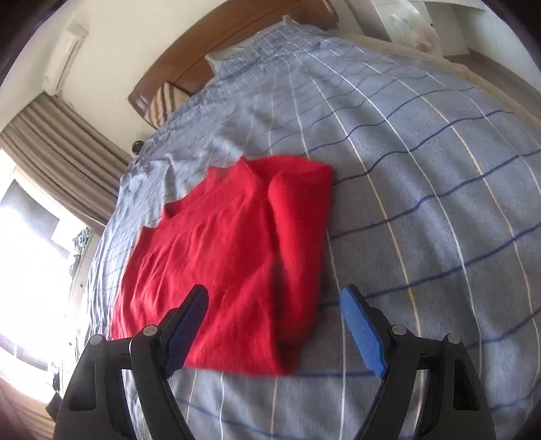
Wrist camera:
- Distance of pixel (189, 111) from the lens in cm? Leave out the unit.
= 96
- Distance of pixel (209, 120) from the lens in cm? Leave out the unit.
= 64
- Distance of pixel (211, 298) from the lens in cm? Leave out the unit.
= 16
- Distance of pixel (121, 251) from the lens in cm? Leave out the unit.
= 48
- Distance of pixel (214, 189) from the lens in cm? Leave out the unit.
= 27
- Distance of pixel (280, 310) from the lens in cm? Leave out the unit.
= 13
